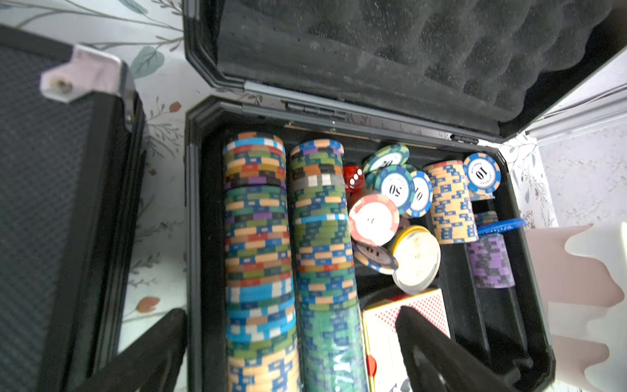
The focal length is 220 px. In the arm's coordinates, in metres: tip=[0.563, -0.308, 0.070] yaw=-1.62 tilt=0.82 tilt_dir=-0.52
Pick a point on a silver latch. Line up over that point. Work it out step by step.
Silver latch: pixel (94, 71)
Spot straight below the gripper: (288, 311)
Error right in the picture: about -0.083 m
Error up in the picture: about 0.088 m
Picture right, in the arm's axes = (cos(yaw), sin(yaw)) = (cos(-1.62), sin(-1.62)) = (-0.049, -0.999)
Picture up, in the arm's axes = (-sin(yaw), cos(yaw)) = (0.999, -0.049)
Move = error right * picture right + error up * picture up = -0.083 * (-0.049, -0.999) + 0.088 * (0.999, -0.049) = (0.092, 0.079) m
Target = tip + move = (0.563, -0.308) + (0.092, 0.079) = (0.655, -0.229) m
Length of the move = sqrt(0.092^2 + 0.079^2) = 0.121 m
Lined up before moving (within 0.02 m)? 0.121 >= 0.02, so no
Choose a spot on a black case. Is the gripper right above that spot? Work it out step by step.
Black case: pixel (497, 323)
Spot straight below the gripper: (288, 311)
Error right in the picture: about 0.235 m
Error up in the picture: about -0.040 m
Picture right, in the arm's axes = (cos(yaw), sin(yaw)) = (cos(-1.62), sin(-1.62)) = (-0.049, -0.999)
Picture up, in the arm's axes = (-sin(yaw), cos(yaw)) = (0.999, -0.049)
Move = error right * picture right + error up * picture up = 0.235 * (-0.049, -0.999) + (-0.040) * (0.999, -0.049) = (-0.051, -0.233) m
Target = tip + move = (0.563, -0.308) + (-0.051, -0.233) = (0.512, -0.541) m
Length of the move = sqrt((-0.051)^2 + (-0.233)^2) = 0.239 m
Lined up (within 0.02 m)? 0.239 >= 0.02, so no
